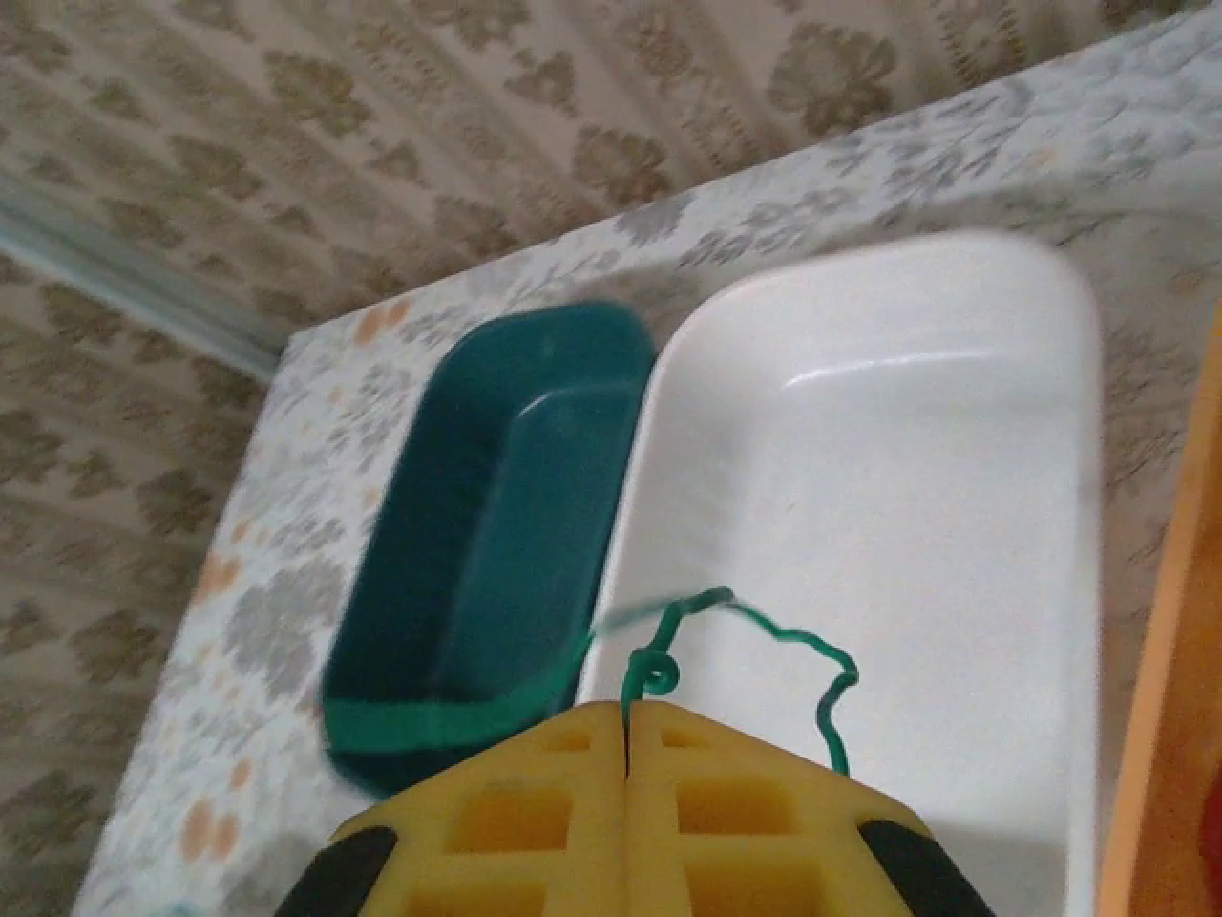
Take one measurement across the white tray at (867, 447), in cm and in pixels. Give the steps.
Actual span: about 16.2 cm
Edges: (606, 569), (1097, 576)
Span in the image = sqrt((1097 - 606)^2 + (576 - 569)^2) = 491 px
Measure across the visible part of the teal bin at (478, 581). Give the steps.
Actual span: about 22.7 cm
Edges: (438, 700), (575, 304)
Span in the image = sqrt((575 - 438)^2 + (700 - 304)^2) = 419 px
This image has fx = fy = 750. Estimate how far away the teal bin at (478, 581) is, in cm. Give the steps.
Depth = focal length * actual span / span in the image = 750 * 22.7 / 419 = 40.6 cm
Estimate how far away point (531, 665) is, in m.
0.380
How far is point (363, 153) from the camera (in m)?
0.509
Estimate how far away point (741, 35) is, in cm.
37.3
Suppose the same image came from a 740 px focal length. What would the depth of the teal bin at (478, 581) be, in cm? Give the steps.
Depth = focal length * actual span / span in the image = 740 * 22.7 / 419 = 40.1 cm
